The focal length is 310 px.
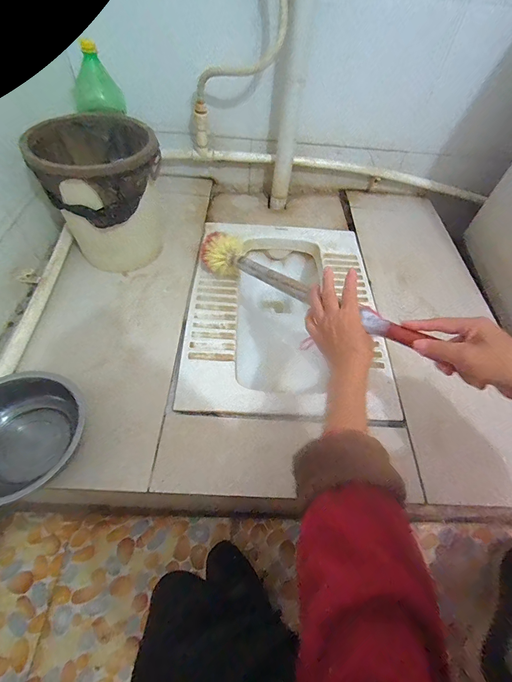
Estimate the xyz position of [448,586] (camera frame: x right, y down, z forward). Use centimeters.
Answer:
(35.9, 46.0, 58.3)

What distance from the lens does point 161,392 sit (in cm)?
55.1

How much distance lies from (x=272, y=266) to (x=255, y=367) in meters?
0.364

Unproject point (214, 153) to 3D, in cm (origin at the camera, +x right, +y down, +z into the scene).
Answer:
(-11.8, -53.2, 88.6)

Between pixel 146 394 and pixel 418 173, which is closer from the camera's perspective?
pixel 146 394

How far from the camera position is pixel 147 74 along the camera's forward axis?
79.8 centimetres

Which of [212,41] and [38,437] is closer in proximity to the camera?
[38,437]

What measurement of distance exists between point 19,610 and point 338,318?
2.312 ft

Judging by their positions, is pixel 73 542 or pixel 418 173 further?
pixel 418 173

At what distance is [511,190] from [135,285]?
872 mm

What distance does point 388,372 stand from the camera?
59.8 centimetres

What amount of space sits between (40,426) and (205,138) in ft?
2.659

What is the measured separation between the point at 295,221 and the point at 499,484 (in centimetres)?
76.3

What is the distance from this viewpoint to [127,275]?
27.77 inches

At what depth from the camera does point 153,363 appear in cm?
58.4

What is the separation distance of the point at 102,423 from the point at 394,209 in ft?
3.131

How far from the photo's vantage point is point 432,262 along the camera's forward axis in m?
0.795

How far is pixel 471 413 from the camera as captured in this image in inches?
22.43

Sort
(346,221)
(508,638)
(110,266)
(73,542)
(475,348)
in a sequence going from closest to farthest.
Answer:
(475,348)
(508,638)
(73,542)
(110,266)
(346,221)

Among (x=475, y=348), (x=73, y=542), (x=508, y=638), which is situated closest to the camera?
(x=475, y=348)

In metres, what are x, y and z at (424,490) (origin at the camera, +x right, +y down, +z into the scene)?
(0.261, 0.232, 0.484)

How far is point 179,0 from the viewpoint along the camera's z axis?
0.699m

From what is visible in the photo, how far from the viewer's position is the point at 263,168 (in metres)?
0.921
